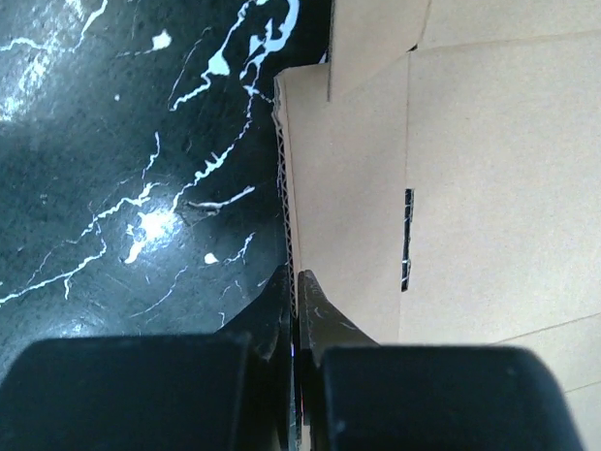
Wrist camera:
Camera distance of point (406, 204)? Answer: About 182 millimetres from the camera.
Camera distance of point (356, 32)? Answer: About 137 millimetres from the camera.
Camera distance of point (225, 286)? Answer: About 182 millimetres from the camera.
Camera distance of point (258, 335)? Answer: About 82 millimetres from the camera.
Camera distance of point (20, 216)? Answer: About 147 millimetres from the camera.
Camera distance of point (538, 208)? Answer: About 202 millimetres from the camera.
